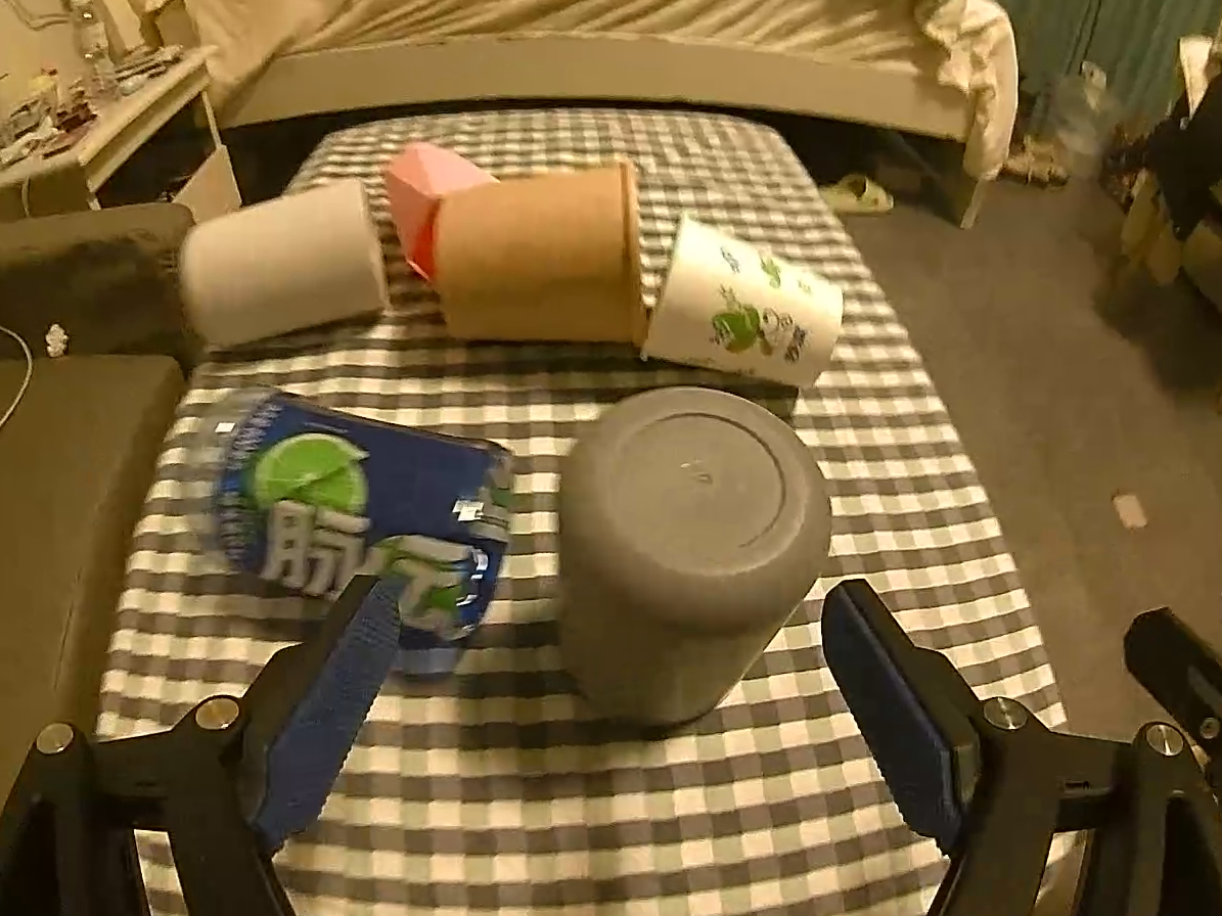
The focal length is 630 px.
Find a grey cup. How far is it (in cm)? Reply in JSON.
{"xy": [684, 547], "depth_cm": 13.2}
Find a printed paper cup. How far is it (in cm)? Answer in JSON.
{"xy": [745, 312], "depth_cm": 26.1}
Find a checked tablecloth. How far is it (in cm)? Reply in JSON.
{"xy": [613, 864], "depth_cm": 16.5}
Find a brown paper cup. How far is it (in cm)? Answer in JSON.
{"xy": [541, 266], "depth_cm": 25.7}
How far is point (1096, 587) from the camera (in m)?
0.776
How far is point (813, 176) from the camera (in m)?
1.475
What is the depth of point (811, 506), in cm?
14.3
